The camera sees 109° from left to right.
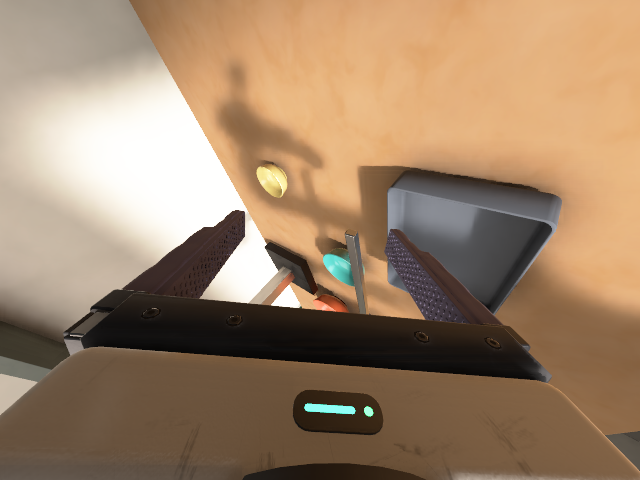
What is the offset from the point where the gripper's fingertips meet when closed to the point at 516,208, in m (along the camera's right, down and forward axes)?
(0.188, -0.023, 0.009)

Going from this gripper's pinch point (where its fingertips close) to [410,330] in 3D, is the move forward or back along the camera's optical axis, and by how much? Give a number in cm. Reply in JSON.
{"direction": "back", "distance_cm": 13.3}

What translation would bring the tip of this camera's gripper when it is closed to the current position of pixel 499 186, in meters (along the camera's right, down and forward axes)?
(0.191, -0.049, 0.033)

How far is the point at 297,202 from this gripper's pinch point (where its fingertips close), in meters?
0.350

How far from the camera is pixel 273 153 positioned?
47.2cm

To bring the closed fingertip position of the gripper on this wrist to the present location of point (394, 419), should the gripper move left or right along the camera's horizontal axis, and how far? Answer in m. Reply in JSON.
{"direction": "right", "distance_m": 0.018}

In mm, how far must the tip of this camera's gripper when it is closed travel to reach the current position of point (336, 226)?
307

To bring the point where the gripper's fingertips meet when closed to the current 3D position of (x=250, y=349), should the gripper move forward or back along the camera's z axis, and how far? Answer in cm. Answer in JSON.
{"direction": "back", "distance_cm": 14.7}

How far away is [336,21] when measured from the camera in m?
0.244

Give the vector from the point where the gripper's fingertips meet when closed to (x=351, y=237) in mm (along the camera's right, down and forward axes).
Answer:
(36, 4, 40)

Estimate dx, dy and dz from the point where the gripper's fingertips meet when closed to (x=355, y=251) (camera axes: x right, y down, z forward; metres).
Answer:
(0.043, 0.020, 0.055)

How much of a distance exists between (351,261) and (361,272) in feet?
0.082

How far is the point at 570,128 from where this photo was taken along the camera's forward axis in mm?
192

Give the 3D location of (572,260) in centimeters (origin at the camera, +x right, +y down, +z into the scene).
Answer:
(28.6, 2.3, 26.0)

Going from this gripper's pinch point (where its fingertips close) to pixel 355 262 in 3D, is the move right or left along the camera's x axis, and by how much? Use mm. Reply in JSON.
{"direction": "right", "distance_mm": 45}

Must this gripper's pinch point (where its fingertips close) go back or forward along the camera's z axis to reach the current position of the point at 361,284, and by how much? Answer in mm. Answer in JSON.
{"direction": "forward", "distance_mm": 104}

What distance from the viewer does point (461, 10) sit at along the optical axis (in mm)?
185

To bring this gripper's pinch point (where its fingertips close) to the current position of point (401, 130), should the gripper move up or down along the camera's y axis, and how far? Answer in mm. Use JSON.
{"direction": "up", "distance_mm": 126}

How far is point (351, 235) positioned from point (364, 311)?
6.90 inches
